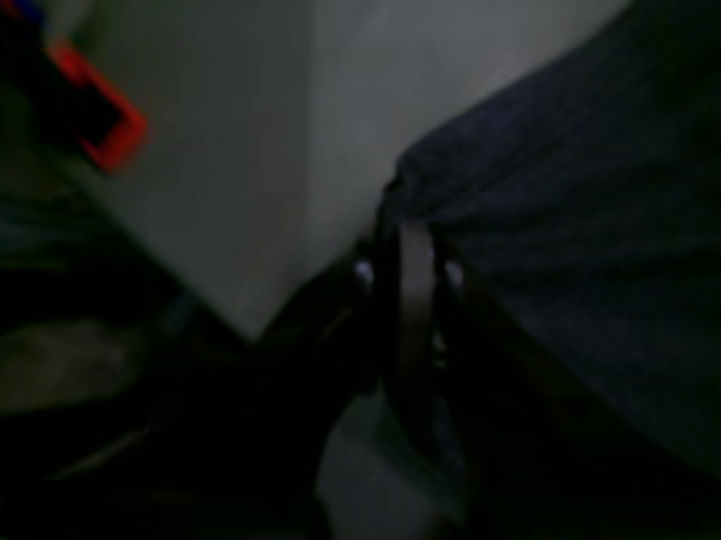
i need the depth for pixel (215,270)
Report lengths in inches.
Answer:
Roughly 7.7 inches.
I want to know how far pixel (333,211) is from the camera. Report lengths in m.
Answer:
Depth: 0.186 metres.
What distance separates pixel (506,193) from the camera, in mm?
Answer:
Roughly 169 millimetres.
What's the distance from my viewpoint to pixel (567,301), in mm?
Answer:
Approximately 161 millimetres.
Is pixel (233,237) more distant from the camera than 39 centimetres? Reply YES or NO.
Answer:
NO
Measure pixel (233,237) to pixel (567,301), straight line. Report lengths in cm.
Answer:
Around 15.0 centimetres.
